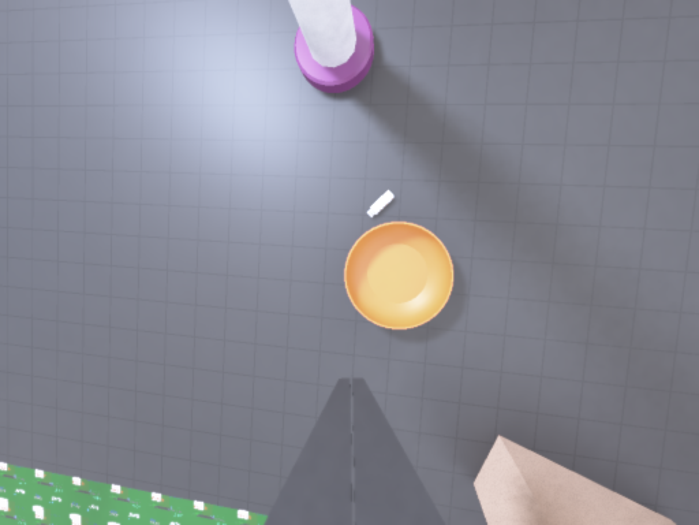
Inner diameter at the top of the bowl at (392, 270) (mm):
112
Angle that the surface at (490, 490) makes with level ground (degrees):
90
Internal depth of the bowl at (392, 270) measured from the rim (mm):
28
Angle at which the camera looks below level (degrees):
81
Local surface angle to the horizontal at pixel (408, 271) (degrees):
0
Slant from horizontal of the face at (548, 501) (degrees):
90
